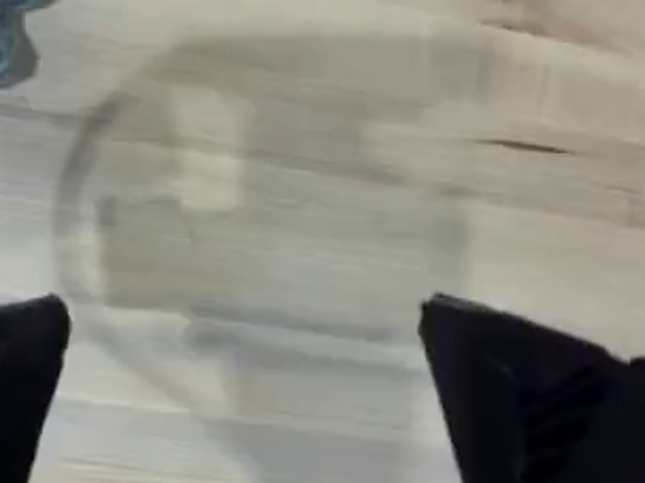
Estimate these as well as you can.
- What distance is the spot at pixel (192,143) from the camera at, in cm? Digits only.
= 40.1
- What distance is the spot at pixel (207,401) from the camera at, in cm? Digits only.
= 42.8
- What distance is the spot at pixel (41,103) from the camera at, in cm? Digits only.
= 38.1
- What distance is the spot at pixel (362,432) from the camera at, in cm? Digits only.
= 45.2
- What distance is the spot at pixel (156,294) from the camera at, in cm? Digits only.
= 41.1
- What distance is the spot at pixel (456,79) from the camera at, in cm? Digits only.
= 42.6
